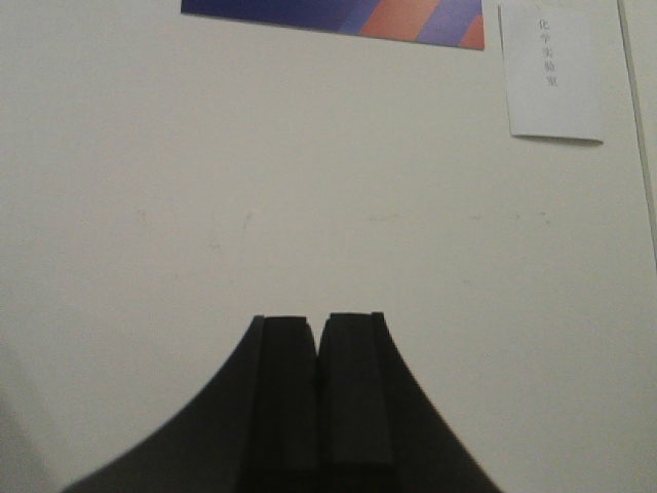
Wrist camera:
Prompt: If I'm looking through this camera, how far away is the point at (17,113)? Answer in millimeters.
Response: 824 millimeters

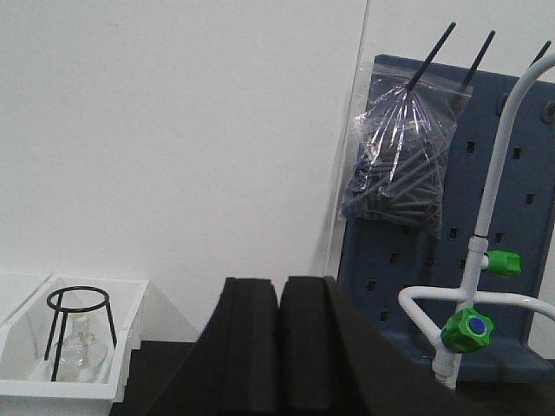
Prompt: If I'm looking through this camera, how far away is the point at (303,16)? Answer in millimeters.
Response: 711 millimeters

